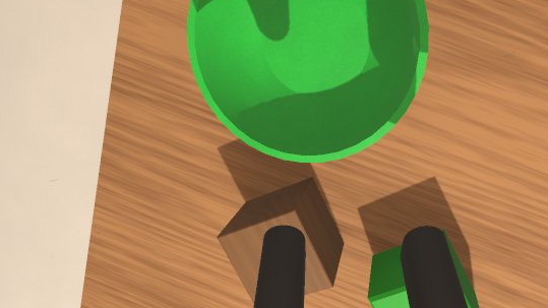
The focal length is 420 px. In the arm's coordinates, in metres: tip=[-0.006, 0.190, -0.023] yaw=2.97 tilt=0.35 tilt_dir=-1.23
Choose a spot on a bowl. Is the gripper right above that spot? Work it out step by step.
Bowl: pixel (307, 34)
Going straight down, the gripper lands at: (370, 160)
Offset right in the image ~ -0.028 m
Offset up in the image ~ 0.055 m
Image right, in the arm's axes = (cos(yaw), sin(yaw)) = (cos(2.97), sin(2.97)) = (-0.985, 0.171)
Image up, in the arm's axes = (-sin(yaw), cos(yaw)) = (-0.171, -0.985)
Move = offset right * image right + offset up * image up = -0.028 * (-0.985, 0.171) + 0.055 * (-0.171, -0.985) = (0.018, -0.059) m
Goal = tip + move = (-0.006, 0.190) + (0.018, -0.059) = (0.012, 0.131) m
Distance to move = sqrt(0.018**2 + (-0.059)**2) = 0.062 m
Lined up (within 0.02 m)? 0.062 >= 0.02, so no
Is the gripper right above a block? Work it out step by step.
Block: pixel (287, 209)
Going straight down, the gripper lands at: (370, 160)
Offset right in the image ~ -0.031 m
Offset up in the image ~ -0.011 m
Image right, in the arm's axes = (cos(yaw), sin(yaw)) = (cos(2.97), sin(2.97)) = (-0.985, 0.171)
Image up, in the arm's axes = (-sin(yaw), cos(yaw)) = (-0.171, -0.985)
Move = offset right * image right + offset up * image up = -0.031 * (-0.985, 0.171) + (-0.011) * (-0.171, -0.985) = (0.032, 0.006) m
Goal = tip + move = (-0.006, 0.190) + (0.032, 0.006) = (0.026, 0.196) m
Distance to move = sqrt(0.032**2 + 0.006**2) = 0.033 m
Lined up (within 0.02 m)? 0.033 >= 0.02, so no
